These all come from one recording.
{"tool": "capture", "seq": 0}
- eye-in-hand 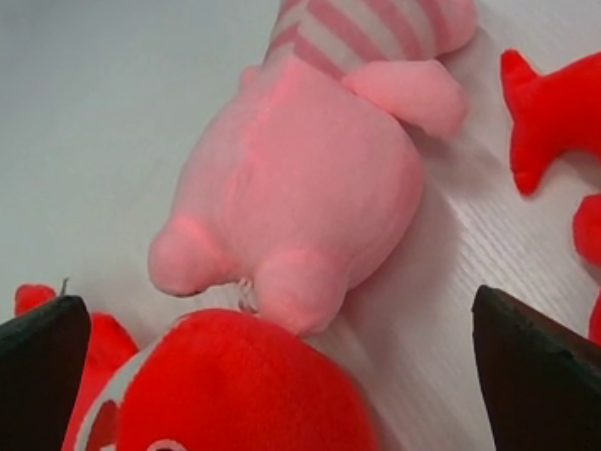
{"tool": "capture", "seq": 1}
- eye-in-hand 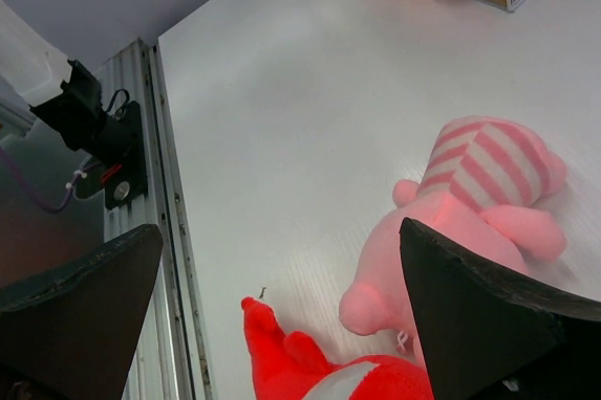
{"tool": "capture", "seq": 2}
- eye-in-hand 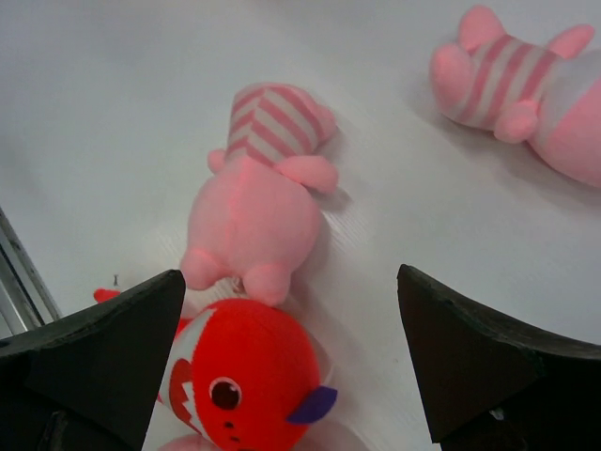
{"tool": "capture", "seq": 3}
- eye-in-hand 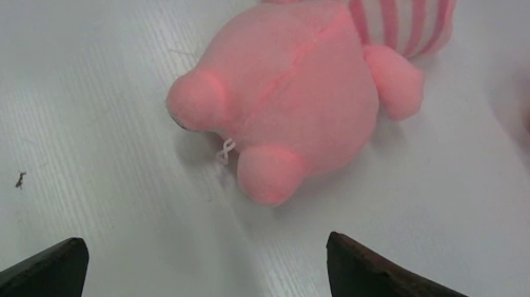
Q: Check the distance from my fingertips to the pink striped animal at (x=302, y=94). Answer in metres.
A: 0.12m.
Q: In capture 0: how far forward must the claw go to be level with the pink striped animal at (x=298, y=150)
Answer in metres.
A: 0.12m.
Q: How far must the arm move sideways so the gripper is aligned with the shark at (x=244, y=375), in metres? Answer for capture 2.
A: Left 0.03m.
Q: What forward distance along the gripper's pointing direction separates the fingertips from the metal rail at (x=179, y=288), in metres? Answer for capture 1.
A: 0.12m.
